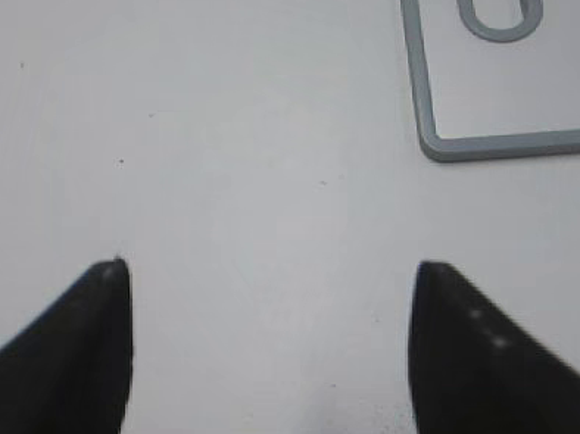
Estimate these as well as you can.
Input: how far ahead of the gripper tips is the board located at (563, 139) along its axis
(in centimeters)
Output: 21.2 cm
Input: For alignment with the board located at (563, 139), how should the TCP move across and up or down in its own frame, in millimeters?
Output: 139 mm right, 52 mm down
